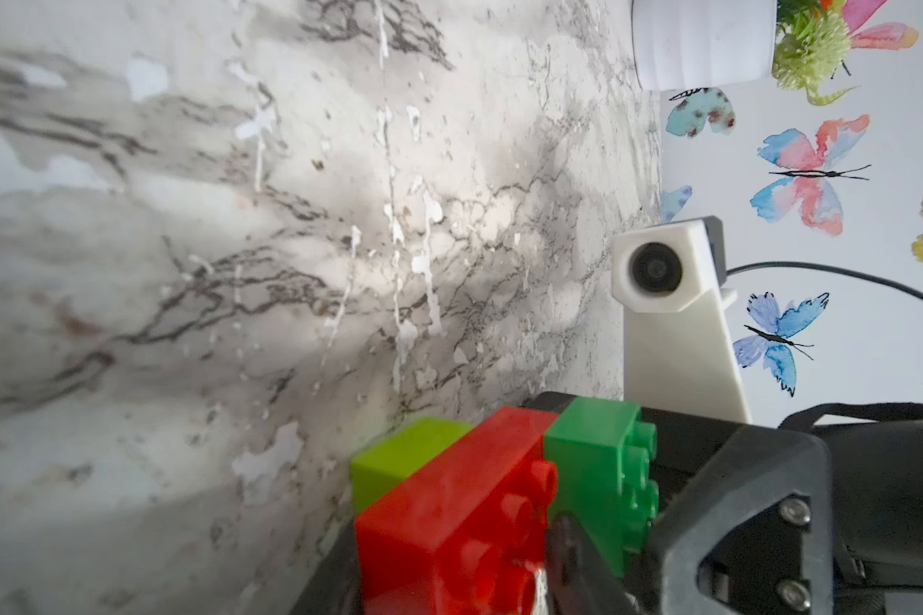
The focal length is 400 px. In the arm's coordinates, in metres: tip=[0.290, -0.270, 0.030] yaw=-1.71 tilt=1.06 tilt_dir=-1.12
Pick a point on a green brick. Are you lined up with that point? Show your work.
Green brick: pixel (597, 443)
Where the gripper would land if lowered vertically: (393, 508)
Gap right in the picture ≈ 0.022 m
Gap up in the picture ≈ 0.018 m
Picture right, in the arm's axes = (cos(yaw), sin(yaw)) = (cos(-1.71), sin(-1.71)) = (-0.139, -0.990)
Picture up, in the arm's axes = (-sin(yaw), cos(yaw)) = (0.990, -0.139)
Move = gap right * picture right + gap up * picture up = 0.022 * (-0.139, -0.990) + 0.018 * (0.990, -0.139) = (0.015, -0.024) m
Target = tip + move = (0.290, -0.270) + (0.015, -0.024) = (0.305, -0.294) m
Distance to move = sqrt(0.015^2 + (-0.024)^2) = 0.028 m
Lined up (within 0.02 m)? 0.028 >= 0.02, so no
